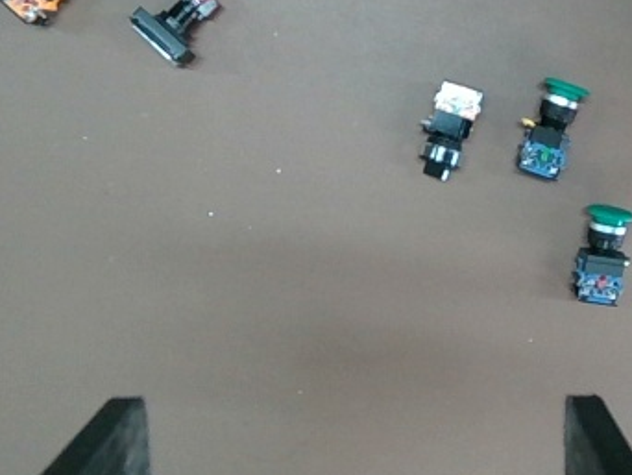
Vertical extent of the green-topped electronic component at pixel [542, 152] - 2.6 cm.
